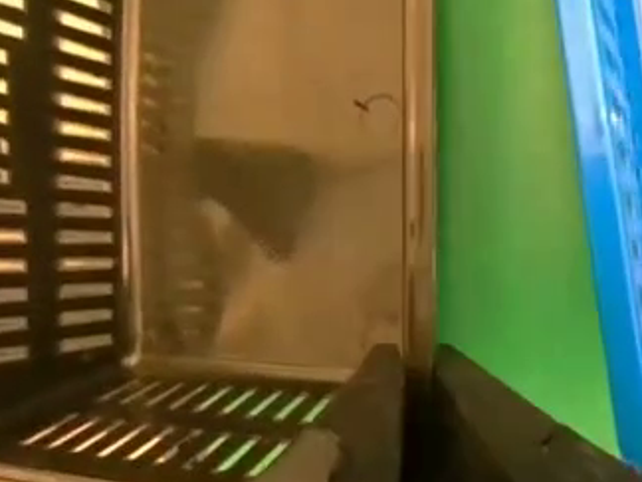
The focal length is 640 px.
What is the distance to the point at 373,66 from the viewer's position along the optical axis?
0.557 feet

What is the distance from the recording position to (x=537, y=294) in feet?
0.498

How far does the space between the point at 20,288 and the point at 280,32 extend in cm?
9.6

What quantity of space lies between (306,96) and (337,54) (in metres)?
0.014

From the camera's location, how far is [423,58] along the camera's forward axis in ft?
0.328

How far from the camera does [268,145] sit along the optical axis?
182mm

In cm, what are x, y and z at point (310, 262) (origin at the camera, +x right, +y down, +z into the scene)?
(-0.3, 0.6, 17.6)

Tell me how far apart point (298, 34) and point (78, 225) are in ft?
0.261

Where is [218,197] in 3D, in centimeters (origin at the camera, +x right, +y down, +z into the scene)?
(-2.9, -1.2, 18.8)

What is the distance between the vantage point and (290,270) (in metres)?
0.179

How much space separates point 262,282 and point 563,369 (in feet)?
0.271

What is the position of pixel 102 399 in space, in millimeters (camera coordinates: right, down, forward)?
(-58, 42, 173)

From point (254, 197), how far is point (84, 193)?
47mm

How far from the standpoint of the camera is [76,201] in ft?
0.589

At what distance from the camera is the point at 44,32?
17.3 cm

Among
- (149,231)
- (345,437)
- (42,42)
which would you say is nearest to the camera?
(345,437)

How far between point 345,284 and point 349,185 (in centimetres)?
2.6

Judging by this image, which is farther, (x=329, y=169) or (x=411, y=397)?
(x=329, y=169)

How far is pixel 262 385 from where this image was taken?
17.5cm

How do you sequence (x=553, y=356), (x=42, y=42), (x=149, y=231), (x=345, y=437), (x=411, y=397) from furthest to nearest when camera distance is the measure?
(x=149, y=231) > (x=42, y=42) > (x=553, y=356) > (x=411, y=397) > (x=345, y=437)

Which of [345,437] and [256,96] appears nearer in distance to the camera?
[345,437]

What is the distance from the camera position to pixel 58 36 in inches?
6.97
